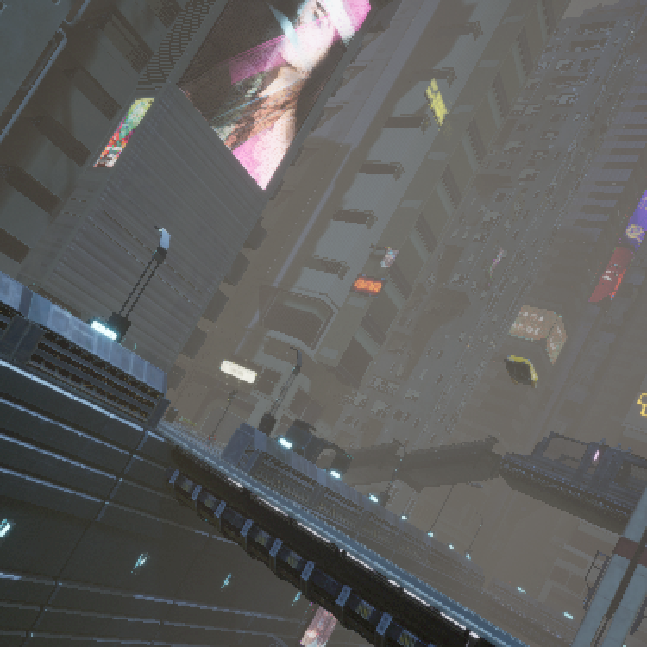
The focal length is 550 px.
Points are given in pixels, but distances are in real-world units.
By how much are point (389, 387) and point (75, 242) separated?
2025 inches

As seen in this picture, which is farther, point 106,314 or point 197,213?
point 197,213

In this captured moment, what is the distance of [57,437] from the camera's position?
16.2 metres

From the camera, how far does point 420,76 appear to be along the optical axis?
65.6 m

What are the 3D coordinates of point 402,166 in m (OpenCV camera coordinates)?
(7.80, -15.61, 60.57)

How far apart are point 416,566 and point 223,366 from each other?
2783 centimetres

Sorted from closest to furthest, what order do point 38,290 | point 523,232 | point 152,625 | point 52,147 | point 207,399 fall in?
point 152,625, point 38,290, point 52,147, point 207,399, point 523,232

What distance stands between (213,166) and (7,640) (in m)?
25.2

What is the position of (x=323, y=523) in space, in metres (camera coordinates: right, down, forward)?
(-0.04, 7.25, 19.12)

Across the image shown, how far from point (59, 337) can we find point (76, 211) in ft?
44.3

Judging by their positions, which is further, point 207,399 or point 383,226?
point 383,226

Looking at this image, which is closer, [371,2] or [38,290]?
[38,290]

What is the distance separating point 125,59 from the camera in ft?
98.9

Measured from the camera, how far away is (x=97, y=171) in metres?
28.7

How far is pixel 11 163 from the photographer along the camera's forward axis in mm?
27186

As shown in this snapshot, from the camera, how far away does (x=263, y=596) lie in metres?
26.6

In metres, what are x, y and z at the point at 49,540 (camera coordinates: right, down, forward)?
(-9.16, 7.25, 16.85)

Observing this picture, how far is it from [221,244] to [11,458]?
67.7 ft

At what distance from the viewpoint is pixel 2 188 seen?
2655cm

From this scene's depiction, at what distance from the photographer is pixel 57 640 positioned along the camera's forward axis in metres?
17.6

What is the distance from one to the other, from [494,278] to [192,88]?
136 feet

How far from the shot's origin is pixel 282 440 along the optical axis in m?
27.9

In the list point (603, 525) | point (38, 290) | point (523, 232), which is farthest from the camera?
point (523, 232)
